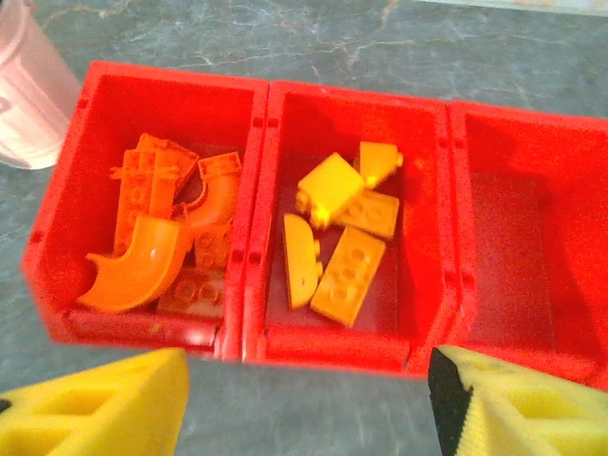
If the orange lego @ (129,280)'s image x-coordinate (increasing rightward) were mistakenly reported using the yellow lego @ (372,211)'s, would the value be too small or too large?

too large

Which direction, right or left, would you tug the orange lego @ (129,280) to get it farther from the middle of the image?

left

